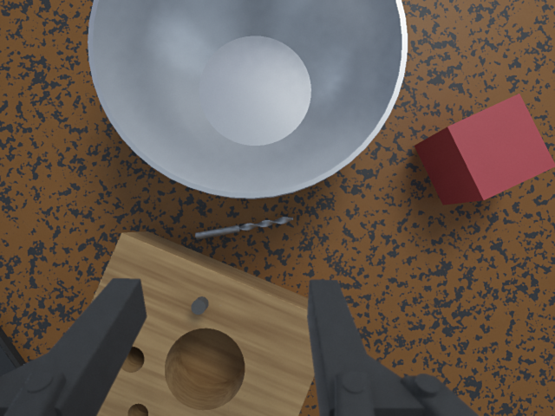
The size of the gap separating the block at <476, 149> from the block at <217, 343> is 110 mm.
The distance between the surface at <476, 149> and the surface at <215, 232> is 170 mm.
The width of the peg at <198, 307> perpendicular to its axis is 8 mm.
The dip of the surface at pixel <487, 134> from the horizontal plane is 0°.
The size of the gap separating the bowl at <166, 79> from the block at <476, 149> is 40 mm.
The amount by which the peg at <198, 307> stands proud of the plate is 9 mm.
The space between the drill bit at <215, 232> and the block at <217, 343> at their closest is 8 mm.
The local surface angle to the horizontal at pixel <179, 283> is 0°.
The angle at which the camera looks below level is 87°.
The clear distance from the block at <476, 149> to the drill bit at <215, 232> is 101 mm.
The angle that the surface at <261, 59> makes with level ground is 0°.
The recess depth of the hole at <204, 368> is 33 mm.
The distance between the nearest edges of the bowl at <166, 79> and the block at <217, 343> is 42 mm.
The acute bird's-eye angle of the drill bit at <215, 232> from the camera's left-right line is 10°.
